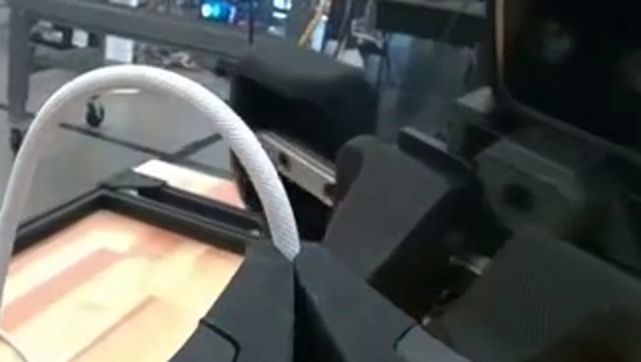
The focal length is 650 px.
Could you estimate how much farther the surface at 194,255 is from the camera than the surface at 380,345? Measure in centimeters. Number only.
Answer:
59.4
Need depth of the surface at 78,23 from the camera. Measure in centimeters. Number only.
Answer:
236.6
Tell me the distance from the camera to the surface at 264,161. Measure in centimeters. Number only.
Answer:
10.7
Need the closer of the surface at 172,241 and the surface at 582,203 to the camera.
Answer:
surface at 582,203
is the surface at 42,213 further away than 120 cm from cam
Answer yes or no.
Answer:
no
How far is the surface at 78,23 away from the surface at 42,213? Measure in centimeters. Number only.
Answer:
193.2
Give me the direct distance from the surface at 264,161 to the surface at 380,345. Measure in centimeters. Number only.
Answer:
4.4
